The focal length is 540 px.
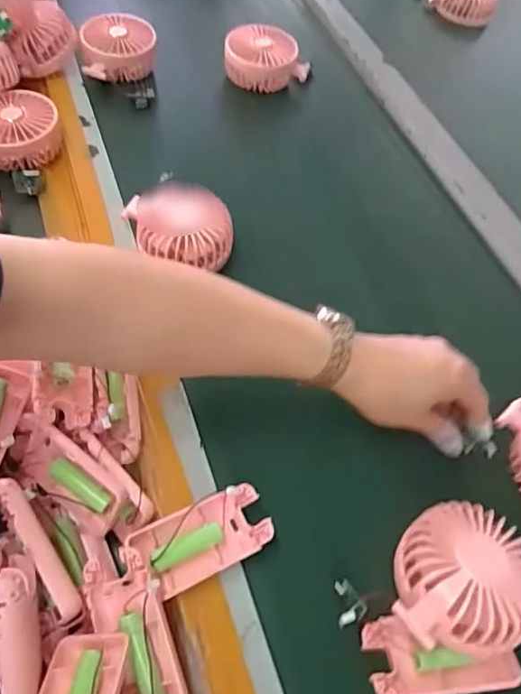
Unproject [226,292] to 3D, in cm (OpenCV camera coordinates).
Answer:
(-2.3, -3.5, 33.6)

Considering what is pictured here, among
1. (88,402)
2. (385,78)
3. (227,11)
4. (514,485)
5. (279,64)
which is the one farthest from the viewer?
(227,11)

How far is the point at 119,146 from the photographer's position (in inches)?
25.38

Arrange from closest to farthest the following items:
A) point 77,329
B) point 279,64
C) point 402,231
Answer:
point 77,329 < point 402,231 < point 279,64

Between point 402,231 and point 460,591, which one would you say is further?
point 402,231

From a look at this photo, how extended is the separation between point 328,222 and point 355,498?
0.982 ft

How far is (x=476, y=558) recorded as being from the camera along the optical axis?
1.192 ft

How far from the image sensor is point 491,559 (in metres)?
0.364

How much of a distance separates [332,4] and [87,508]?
2.538ft

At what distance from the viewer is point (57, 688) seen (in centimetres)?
30.2

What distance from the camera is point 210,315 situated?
1.101 feet

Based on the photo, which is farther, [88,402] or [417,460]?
[417,460]

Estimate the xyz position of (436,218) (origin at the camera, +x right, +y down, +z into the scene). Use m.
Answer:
(0.181, -0.135, 0.571)

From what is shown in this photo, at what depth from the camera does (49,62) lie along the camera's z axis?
0.582 m

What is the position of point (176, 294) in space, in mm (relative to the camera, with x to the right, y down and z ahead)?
(-52, -33, 323)

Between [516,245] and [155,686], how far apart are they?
1.669 feet

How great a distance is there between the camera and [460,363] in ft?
1.322

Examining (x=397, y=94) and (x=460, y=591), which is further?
(x=397, y=94)

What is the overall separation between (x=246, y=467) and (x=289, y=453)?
3.7 centimetres

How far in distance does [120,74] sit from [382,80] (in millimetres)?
328

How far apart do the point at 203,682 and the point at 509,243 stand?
0.489 meters

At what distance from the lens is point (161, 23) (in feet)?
2.719

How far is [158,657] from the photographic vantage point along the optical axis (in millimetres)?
324
